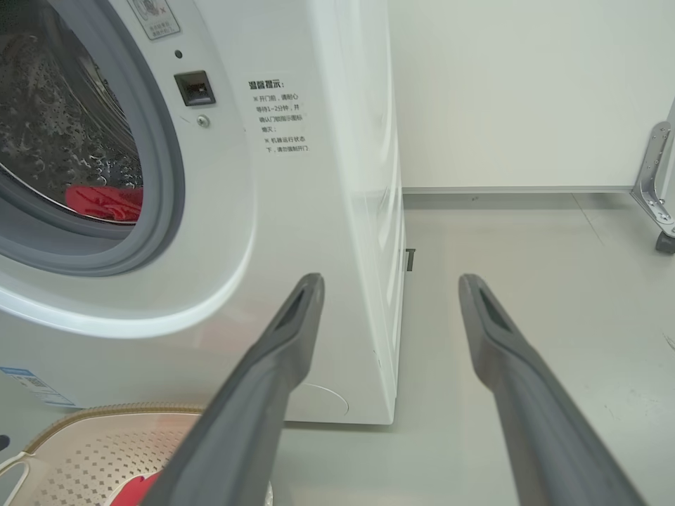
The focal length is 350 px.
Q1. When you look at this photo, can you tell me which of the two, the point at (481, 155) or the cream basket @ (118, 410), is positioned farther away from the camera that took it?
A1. the point at (481, 155)

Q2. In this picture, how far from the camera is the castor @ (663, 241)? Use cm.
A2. 61.1 centimeters

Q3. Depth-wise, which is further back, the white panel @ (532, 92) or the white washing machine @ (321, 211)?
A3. the white panel

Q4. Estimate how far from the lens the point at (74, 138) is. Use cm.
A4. 55.4 centimeters

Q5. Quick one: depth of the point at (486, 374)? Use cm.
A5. 8.0 centimeters

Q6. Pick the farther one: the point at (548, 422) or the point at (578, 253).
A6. the point at (578, 253)

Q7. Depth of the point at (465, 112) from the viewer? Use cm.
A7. 68.8 centimeters

